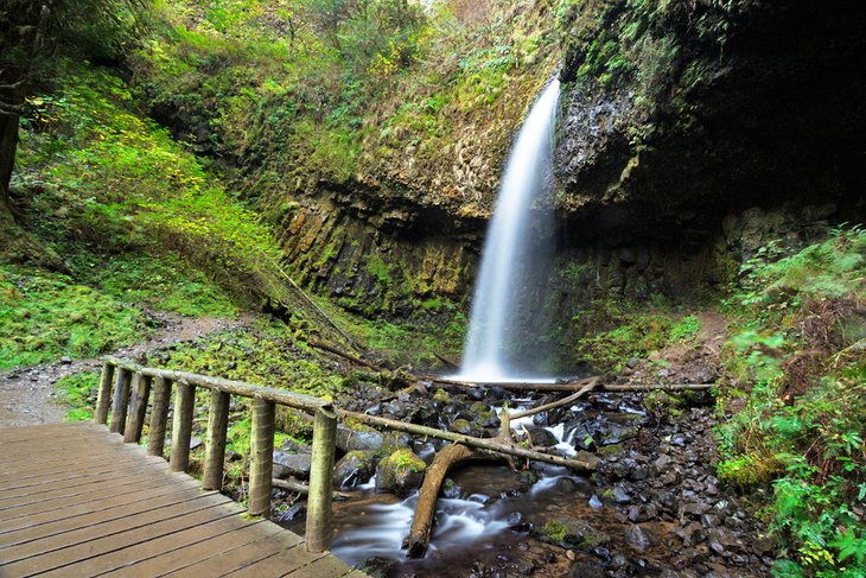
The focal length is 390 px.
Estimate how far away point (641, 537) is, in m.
4.01
